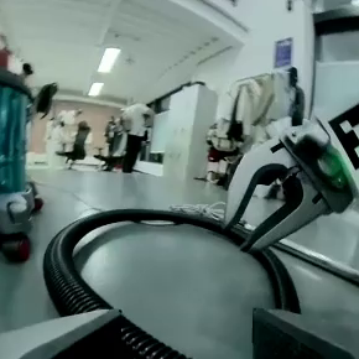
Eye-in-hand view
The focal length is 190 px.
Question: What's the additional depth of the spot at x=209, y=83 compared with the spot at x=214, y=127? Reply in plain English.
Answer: I'd say 77.0 cm.

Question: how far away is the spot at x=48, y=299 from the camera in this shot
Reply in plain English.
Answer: It's roughly 19.0 cm from the lens.

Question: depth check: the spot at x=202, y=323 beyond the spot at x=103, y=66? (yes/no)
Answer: no

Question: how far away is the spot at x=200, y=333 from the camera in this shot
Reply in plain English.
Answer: It's roughly 17.3 cm from the lens.

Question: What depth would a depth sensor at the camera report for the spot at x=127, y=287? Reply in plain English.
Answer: I'd say 24.6 cm.

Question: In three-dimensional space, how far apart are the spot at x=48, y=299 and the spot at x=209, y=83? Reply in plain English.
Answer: Just about 378.6 cm.

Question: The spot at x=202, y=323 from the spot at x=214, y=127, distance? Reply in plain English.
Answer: I get 261.2 cm.

